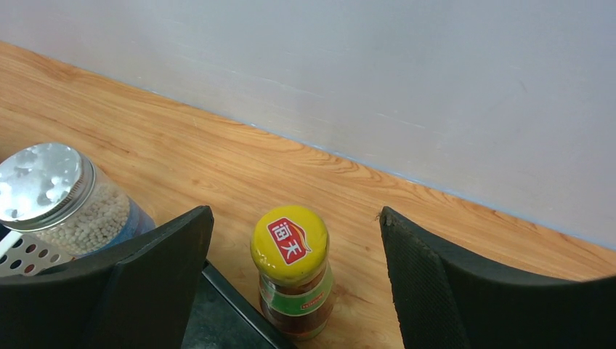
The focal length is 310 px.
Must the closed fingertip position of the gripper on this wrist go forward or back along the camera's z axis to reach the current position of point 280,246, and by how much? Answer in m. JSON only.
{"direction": "back", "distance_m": 0.024}

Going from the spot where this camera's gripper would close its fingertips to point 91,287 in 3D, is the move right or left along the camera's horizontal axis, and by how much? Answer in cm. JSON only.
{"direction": "left", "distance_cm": 4.2}

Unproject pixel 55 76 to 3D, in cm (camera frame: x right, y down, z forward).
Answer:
(-37.0, -14.2, 45.9)

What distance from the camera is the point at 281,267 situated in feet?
0.400

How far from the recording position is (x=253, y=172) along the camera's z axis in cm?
36.7

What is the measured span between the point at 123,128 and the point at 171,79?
9.0 cm

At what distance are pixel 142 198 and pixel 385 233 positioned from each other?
30.6cm

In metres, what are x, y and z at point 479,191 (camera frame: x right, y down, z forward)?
(0.184, 0.020, 0.329)

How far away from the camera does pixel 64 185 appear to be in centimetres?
18.9

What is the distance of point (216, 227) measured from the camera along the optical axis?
0.332 metres

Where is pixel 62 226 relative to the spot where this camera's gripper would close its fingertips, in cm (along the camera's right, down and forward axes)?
(-14.6, 1.4, 4.5)

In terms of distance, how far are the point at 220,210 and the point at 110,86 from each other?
272mm

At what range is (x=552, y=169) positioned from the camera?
0.268m

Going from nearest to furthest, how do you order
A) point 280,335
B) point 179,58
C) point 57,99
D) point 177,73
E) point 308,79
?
point 280,335 → point 308,79 → point 179,58 → point 177,73 → point 57,99

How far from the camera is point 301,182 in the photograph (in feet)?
1.182

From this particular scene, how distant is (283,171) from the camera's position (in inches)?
14.51

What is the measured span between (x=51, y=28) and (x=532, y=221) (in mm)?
639

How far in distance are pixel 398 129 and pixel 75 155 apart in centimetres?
26.4

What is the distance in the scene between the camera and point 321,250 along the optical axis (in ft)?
0.409

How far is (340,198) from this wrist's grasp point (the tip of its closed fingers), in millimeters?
205

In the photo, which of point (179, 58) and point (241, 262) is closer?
point (241, 262)

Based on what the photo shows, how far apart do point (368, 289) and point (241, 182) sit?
7.03 inches

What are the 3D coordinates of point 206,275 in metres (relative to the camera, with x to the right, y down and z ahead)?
(-0.073, 0.076, 0.229)

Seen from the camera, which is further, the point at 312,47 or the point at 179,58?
the point at 179,58

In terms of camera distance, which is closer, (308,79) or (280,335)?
(280,335)

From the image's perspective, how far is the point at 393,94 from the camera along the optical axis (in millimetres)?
274

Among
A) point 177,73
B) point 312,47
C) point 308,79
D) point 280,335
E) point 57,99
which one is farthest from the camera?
point 57,99
